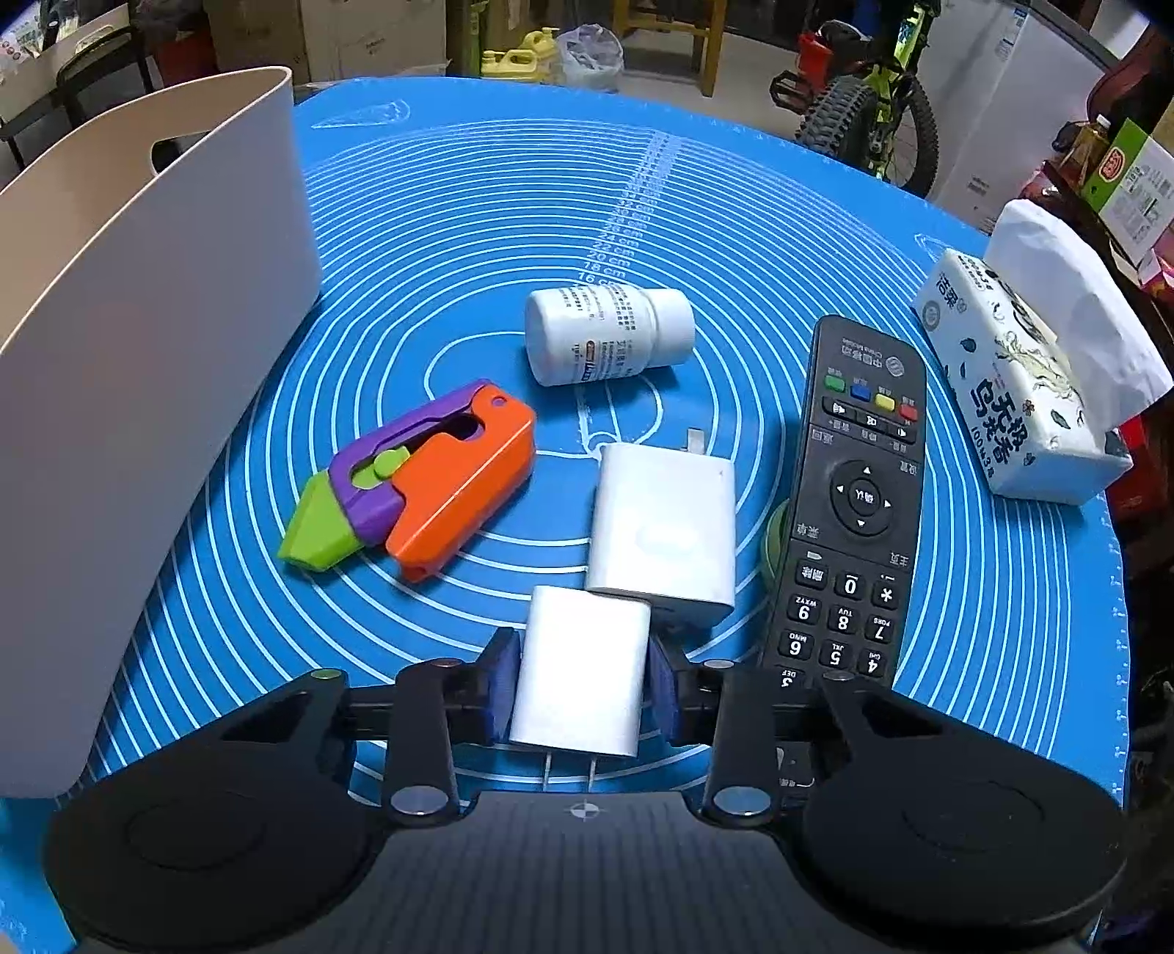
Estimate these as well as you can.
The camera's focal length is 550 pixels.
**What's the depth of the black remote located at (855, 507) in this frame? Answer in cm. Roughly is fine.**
16 cm

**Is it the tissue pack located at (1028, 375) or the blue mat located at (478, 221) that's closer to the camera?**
The tissue pack

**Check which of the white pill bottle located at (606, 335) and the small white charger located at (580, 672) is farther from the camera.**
The white pill bottle

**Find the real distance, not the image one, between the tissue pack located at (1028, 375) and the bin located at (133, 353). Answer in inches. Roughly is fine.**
14 in

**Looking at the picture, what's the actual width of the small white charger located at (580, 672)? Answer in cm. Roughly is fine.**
3 cm

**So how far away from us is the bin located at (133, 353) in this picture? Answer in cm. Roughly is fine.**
12 cm

